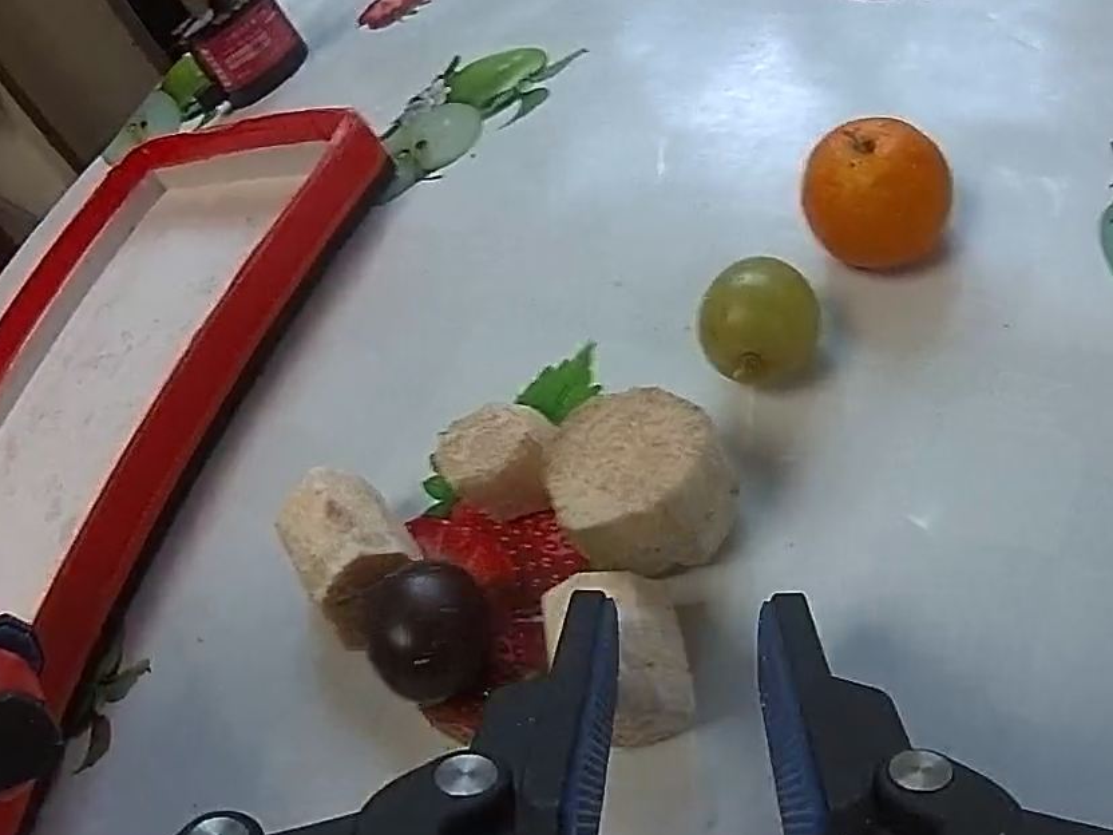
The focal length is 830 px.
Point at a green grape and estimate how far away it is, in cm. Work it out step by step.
Pixel: (755, 313)
Edge pixels: (758, 257), (758, 383)
Size in pixels = 383 − 257 = 126 px
Real size ≈ 2.6 cm
Distance from the camera = focal length × real size / size in pixels = 830 × 2.6 / 126 = 17.1 cm
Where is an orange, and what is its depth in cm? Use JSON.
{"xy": [872, 174], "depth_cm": 16.9}
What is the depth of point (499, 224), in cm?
24.5
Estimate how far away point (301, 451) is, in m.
0.218
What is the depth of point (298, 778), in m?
0.160
